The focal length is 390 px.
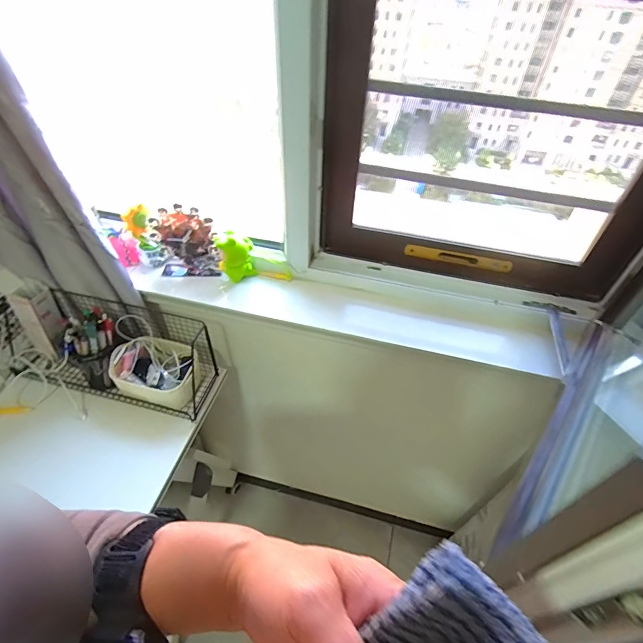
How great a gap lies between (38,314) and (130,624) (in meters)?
0.748

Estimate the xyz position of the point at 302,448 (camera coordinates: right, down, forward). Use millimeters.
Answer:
(-60, 391, 1208)

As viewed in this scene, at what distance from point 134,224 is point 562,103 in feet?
2.526

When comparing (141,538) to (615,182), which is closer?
(141,538)

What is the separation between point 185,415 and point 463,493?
0.764 meters

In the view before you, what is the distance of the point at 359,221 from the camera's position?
0.753m

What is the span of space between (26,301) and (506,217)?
931 millimetres

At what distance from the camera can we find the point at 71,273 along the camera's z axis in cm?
74.4

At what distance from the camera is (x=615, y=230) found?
2.052ft

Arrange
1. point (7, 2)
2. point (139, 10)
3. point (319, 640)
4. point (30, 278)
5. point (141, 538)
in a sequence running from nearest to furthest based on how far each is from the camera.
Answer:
1. point (319, 640)
2. point (141, 538)
3. point (7, 2)
4. point (139, 10)
5. point (30, 278)

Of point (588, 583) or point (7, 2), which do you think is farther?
point (7, 2)

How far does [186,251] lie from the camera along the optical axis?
0.770 m

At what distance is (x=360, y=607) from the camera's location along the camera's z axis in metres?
0.179

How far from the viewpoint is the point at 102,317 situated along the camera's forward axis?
753mm

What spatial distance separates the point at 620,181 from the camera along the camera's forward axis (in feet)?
2.080

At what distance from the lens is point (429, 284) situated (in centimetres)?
76.6

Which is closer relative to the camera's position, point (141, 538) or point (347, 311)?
point (141, 538)

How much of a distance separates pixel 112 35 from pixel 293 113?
15.64 inches

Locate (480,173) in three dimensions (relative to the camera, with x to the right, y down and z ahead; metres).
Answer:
(0.283, -0.262, 0.696)

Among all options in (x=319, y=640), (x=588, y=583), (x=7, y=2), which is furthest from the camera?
(x=7, y=2)

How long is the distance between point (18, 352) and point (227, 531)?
2.850 feet

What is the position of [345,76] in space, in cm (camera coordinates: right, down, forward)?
(3.5, -35.1, 56.2)

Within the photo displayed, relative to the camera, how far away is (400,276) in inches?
30.53
